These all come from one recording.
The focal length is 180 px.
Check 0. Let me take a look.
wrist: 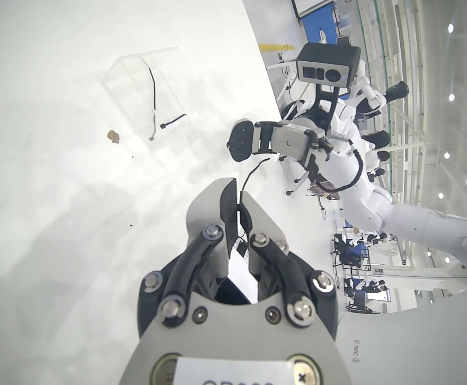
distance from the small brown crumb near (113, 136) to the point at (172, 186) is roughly 9 cm
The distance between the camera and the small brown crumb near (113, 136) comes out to 18 cm.
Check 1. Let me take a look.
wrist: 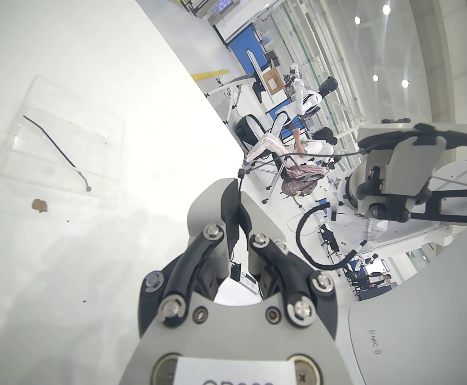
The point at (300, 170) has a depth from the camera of 228 cm.
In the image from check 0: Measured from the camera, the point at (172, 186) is 24 cm away.
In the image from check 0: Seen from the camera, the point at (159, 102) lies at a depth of 23 cm.
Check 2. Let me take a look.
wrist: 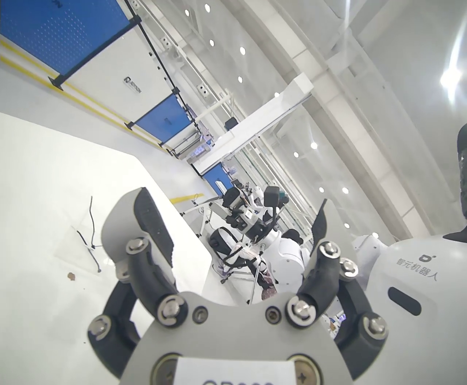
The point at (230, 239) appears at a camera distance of 289 cm.
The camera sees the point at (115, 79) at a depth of 221 cm.
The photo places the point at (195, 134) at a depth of 501 cm.
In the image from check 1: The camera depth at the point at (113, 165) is 23 cm.
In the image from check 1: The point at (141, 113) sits 31 cm from the camera.
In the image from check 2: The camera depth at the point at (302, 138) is 500 cm.
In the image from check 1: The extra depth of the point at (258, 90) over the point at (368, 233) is 188 cm.
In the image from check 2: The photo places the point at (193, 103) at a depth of 527 cm.
